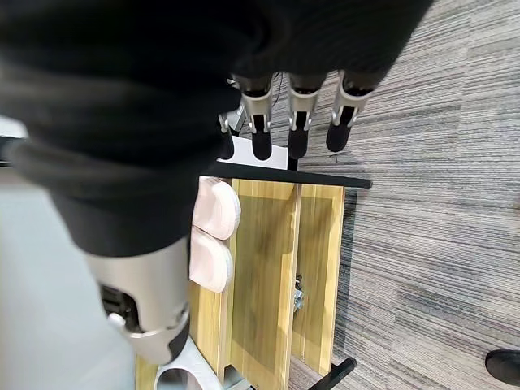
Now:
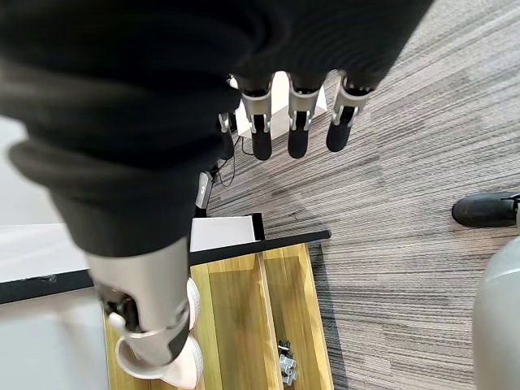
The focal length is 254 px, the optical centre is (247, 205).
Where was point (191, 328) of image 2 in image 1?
[226, 239]
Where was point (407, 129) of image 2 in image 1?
[508, 78]
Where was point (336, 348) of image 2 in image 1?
[343, 293]
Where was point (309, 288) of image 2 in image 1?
[336, 233]
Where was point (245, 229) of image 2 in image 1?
[281, 161]
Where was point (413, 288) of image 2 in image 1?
[446, 256]
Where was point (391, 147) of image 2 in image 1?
[480, 97]
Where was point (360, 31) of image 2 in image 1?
on the gripper
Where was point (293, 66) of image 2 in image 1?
on the gripper
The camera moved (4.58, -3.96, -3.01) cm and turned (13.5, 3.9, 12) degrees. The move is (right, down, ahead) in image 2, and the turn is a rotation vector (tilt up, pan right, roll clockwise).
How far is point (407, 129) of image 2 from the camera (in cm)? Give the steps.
Same point in image 1: (508, 78)
Lens distortion: too large to triangulate
Depth ≈ 59.9 cm
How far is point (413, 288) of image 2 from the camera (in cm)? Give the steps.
Same point in image 1: (446, 256)
Lens distortion: small
With the camera's turn undone = (446, 256) rotated by (-13.5, -3.9, -12) degrees = (442, 275)
Parallax in x = 442 − 413 = 29 px
Pixels from centre = 442 − 247 = 195 px
Depth = (focal length × move right − pixels from centre × move ahead) / parallax = (254 × 4.58 − 195 × (-3.01)) / 29 = (1163.32 − (-586.95)) / 29 = 1750.27 / 29 = 60.4 cm
